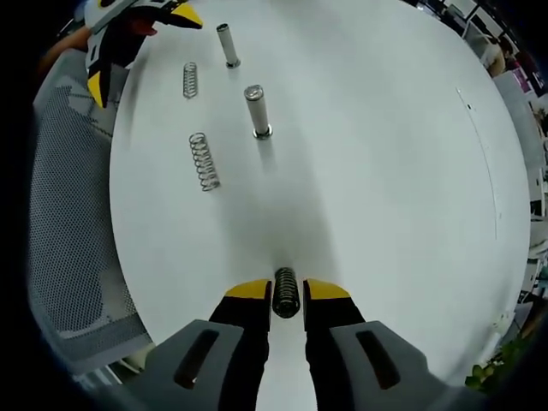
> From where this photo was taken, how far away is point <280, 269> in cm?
13.8 centimetres.
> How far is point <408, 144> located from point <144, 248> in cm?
29.4 centimetres.
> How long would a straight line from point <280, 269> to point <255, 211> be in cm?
5.0 centimetres.
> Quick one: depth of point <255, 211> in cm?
14.3 centimetres.
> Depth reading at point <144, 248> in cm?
14.2 centimetres.
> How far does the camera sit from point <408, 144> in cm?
14.9 centimetres.
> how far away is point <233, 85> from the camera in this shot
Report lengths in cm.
15.6 centimetres.
